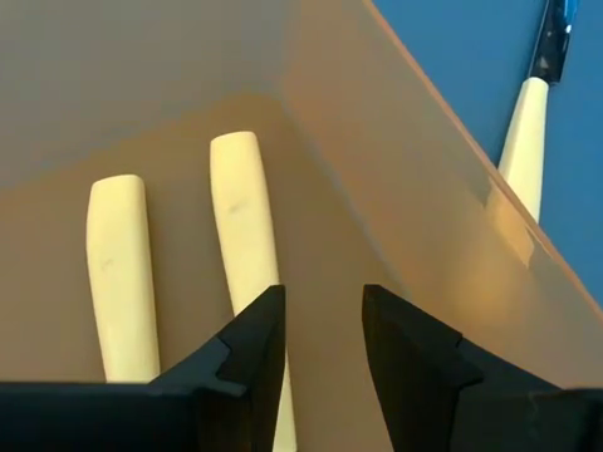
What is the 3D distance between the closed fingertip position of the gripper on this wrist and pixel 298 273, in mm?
39

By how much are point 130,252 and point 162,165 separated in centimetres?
4.2

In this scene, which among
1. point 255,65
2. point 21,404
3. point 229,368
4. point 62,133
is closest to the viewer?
point 21,404

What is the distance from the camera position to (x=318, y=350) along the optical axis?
140mm

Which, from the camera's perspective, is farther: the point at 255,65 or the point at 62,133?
the point at 255,65

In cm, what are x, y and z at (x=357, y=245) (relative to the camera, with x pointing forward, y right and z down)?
(15.5, 2.1, 0.7)

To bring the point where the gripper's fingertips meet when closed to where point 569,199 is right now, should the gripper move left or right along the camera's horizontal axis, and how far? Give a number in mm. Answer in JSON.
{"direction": "right", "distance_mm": 105}

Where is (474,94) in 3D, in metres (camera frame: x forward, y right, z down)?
(0.183, 0.076, -0.058)

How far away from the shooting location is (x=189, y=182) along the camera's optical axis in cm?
15.5

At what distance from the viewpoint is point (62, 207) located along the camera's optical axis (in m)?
0.15

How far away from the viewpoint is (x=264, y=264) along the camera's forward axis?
0.13 meters

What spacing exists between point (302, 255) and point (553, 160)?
11.7 cm

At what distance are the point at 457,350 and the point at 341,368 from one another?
7.5cm

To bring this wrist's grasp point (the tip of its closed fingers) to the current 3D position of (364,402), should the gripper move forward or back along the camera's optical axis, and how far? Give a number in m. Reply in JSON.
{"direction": "forward", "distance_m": 0.026}

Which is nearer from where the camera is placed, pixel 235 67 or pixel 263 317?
pixel 263 317

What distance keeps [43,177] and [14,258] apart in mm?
32

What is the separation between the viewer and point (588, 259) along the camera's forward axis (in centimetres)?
16.4

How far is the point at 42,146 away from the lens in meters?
0.15

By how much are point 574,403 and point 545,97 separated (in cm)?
18.0

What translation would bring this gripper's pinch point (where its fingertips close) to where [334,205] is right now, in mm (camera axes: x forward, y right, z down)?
(49, 7, -28)

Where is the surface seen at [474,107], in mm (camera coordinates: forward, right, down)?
(180, 75, -52)

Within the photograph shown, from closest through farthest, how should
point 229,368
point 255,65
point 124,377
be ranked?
point 229,368 < point 124,377 < point 255,65

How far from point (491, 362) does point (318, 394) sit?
8.0cm

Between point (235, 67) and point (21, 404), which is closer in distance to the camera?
point (21, 404)

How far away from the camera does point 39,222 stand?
143mm

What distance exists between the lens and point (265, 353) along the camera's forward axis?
0.07 m

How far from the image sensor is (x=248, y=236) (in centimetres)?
13.2
